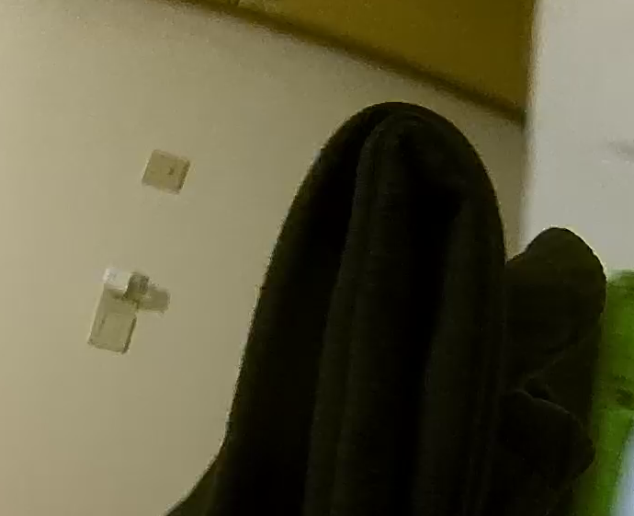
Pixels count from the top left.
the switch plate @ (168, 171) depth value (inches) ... 62.0
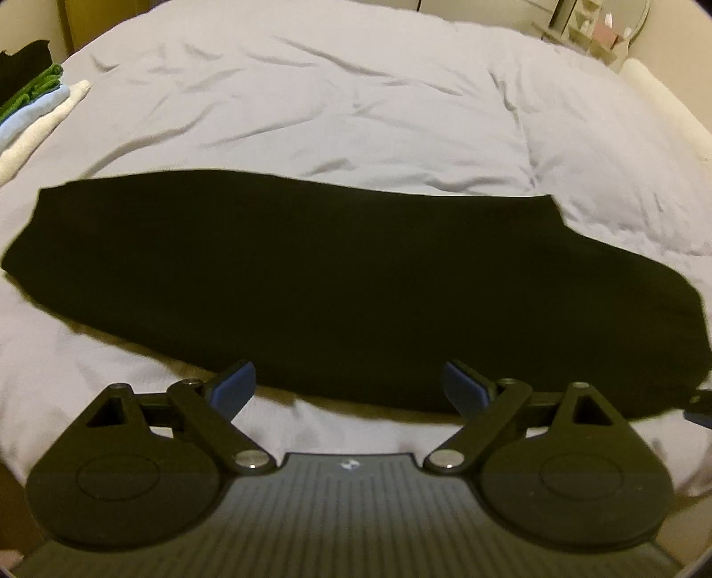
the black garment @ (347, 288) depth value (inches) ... 9.3
